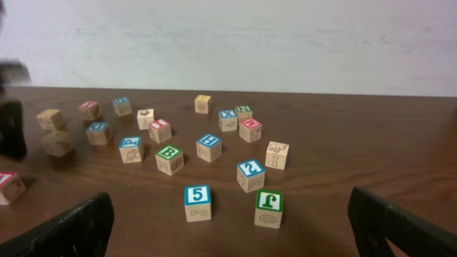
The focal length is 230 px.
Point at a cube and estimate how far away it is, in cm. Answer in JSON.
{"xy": [268, 203], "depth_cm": 26.5}
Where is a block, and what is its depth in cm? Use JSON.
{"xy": [197, 195], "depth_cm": 27.6}
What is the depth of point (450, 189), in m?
0.320
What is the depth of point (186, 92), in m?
0.612
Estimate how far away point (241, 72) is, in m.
0.589
